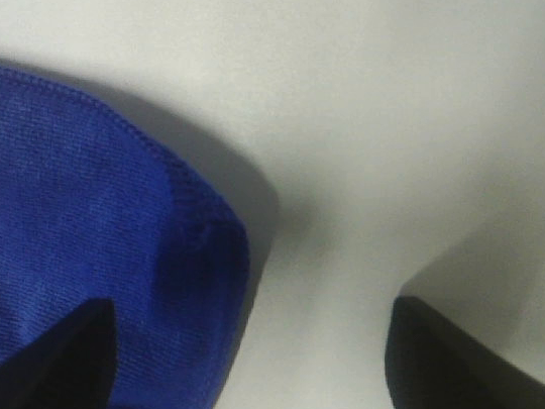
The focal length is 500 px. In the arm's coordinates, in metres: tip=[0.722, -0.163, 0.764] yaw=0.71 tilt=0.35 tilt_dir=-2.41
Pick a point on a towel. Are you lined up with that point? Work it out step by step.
Towel: pixel (49, 181)
Going straight down, the gripper lands at: (272, 298)
Error right in the picture ≈ -0.064 m
Error up in the picture ≈ 0.027 m
Picture right, in the arm's axes = (cos(yaw), sin(yaw)) = (cos(0.71), sin(0.71)) = (0.758, 0.652)
Picture up, in the arm's axes = (-sin(yaw), cos(yaw)) = (-0.652, 0.758)
Move = error right × picture right + error up × picture up = -0.064 × (0.758, 0.652) + 0.027 × (-0.652, 0.758) = (-0.066, -0.021) m
New position = tip + move = (0.722, -0.163) + (-0.066, -0.021) = (0.656, -0.184) m
Distance to move = √((-0.066)² + (-0.021)²) = 0.069 m
Lined up (within 0.02 m)? 0.069 ≥ 0.02, so no
